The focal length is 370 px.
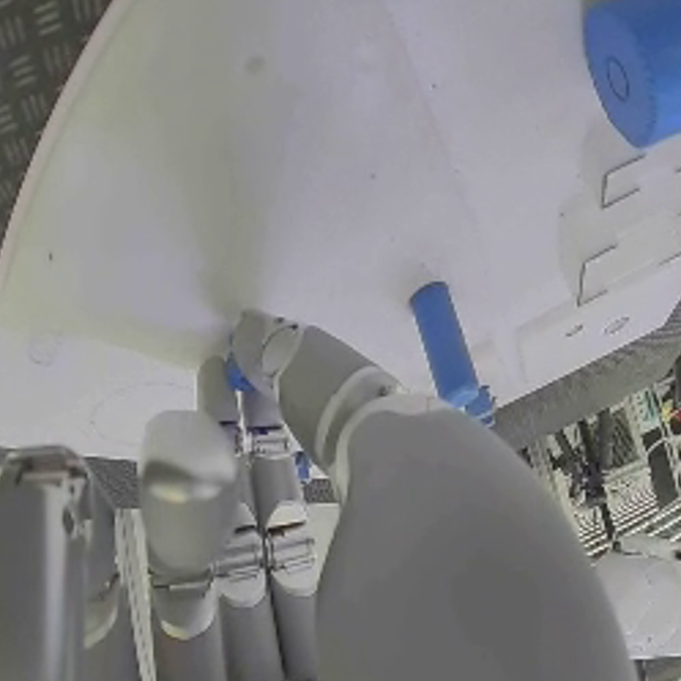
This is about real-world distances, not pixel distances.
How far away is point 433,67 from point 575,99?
0.050 m

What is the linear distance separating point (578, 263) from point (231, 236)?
14.4 cm

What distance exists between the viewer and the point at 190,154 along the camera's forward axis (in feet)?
0.291

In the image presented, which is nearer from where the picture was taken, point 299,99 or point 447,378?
point 299,99

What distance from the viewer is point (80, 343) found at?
0.125m

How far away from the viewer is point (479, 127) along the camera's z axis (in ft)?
0.338

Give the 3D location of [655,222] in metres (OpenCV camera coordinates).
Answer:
(0.137, -0.052, 0.132)

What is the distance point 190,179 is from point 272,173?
22 millimetres

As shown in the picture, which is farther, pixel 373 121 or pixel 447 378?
pixel 447 378

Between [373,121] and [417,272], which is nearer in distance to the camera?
[373,121]

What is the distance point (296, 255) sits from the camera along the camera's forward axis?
0.129 m

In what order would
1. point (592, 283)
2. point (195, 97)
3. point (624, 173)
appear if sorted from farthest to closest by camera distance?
point (592, 283), point (624, 173), point (195, 97)

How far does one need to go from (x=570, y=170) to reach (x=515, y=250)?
40 mm

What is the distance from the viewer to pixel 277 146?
0.095m

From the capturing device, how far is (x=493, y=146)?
11.0cm

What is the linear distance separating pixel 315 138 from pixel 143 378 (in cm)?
11.7

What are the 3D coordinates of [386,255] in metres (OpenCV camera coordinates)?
(0.017, -0.026, 0.140)

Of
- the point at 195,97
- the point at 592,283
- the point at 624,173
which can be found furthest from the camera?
the point at 592,283

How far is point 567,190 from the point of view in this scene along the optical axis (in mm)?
128

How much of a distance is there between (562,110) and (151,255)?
5.14 inches

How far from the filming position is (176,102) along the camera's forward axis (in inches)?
3.06

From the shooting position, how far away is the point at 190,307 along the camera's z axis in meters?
0.132

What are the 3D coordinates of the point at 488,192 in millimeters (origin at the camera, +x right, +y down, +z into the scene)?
(51, -44, 125)
